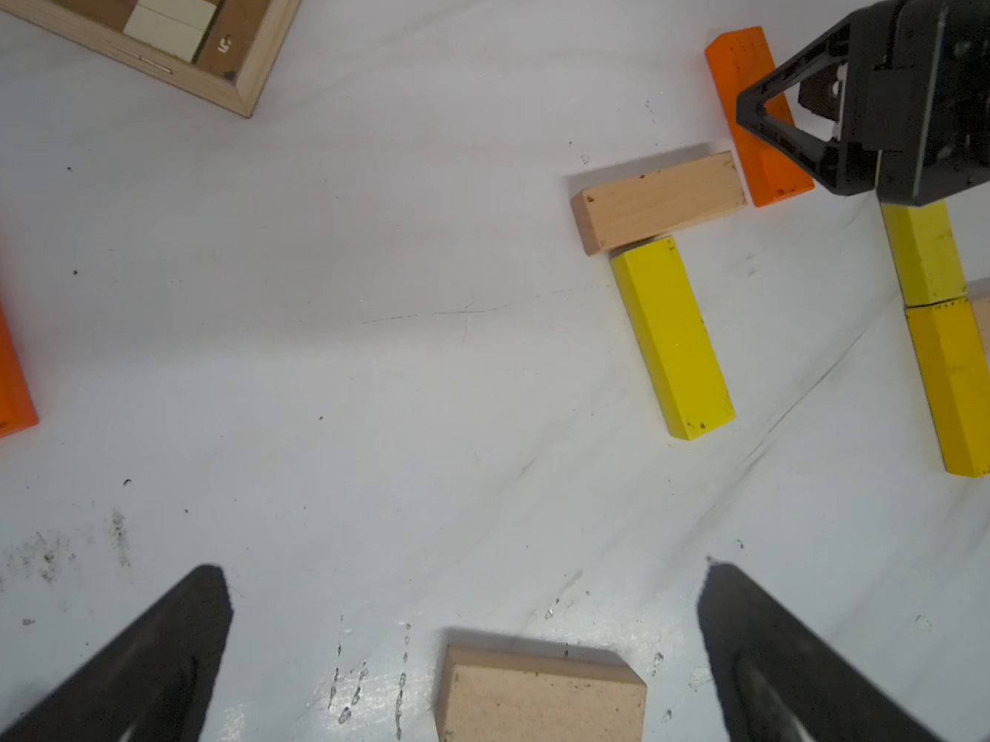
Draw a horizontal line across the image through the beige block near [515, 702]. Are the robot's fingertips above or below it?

above

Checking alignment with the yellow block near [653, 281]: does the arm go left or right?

right

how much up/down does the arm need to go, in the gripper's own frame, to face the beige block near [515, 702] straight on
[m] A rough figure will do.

down 0.14 m

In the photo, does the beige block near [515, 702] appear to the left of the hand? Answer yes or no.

no

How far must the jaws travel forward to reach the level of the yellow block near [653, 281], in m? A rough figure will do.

around 0.16 m

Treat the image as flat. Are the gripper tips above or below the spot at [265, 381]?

below

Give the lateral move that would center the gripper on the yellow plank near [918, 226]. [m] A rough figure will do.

right 0.25 m

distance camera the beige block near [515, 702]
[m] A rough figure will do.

around 0.20 m

